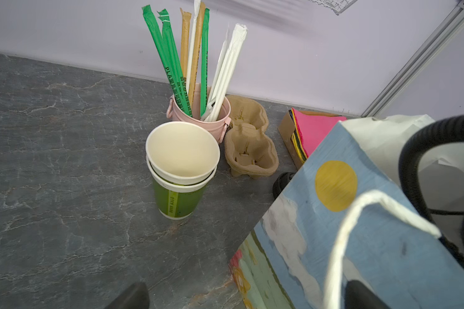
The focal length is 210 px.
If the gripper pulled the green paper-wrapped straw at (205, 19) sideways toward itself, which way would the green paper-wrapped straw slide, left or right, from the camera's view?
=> right
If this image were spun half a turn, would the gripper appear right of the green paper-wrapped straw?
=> no
